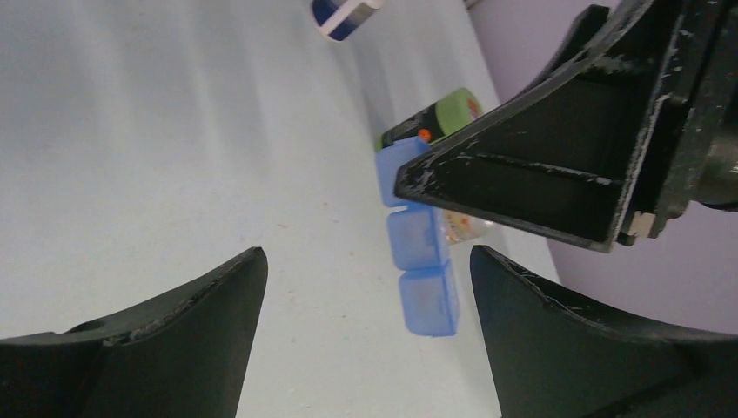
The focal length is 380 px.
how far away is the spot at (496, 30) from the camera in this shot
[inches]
The spot at (496, 30) sits about 31.7 inches away.
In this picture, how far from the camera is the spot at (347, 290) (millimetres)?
The camera is 315 millimetres from the spot at (347, 290).
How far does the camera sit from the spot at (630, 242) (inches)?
Roughly 5.4 inches.
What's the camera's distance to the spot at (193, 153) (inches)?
The depth is 10.0 inches.
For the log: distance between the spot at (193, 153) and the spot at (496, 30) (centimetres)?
It's about 76.0 centimetres.
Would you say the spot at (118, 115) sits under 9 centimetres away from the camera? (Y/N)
N
